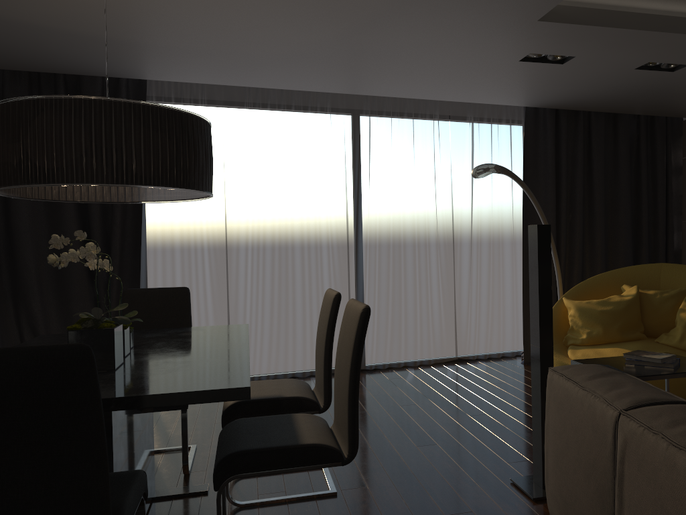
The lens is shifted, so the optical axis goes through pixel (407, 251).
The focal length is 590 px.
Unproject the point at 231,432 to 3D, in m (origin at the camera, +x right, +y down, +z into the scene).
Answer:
(-0.67, 0.69, 2.25)

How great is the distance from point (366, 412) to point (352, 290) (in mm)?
1572

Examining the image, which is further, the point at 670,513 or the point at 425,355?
the point at 425,355

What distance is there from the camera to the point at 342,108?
5.55 meters

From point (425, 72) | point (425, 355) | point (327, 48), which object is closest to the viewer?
point (327, 48)

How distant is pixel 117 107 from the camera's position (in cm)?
207

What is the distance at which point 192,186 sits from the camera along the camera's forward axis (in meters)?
2.30

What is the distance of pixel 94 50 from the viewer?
12.6 feet

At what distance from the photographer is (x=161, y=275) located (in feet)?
16.4

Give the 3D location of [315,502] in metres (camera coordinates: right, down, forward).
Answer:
(-0.43, 1.16, 2.74)

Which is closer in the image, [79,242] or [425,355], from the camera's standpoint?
[79,242]

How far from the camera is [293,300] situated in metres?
5.40

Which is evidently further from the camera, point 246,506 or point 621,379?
point 246,506

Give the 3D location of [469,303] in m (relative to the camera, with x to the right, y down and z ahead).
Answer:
(0.63, 0.53, 6.02)

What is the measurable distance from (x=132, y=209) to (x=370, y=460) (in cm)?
295

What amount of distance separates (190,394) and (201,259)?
350 cm

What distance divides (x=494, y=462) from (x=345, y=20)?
2.63m

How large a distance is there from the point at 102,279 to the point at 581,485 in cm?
406

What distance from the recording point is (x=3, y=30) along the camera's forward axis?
137 inches

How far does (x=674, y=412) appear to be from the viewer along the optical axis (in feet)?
5.67

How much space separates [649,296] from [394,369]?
246cm

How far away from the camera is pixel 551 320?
280 centimetres

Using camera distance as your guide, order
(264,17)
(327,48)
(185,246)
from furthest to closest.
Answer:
1. (185,246)
2. (327,48)
3. (264,17)
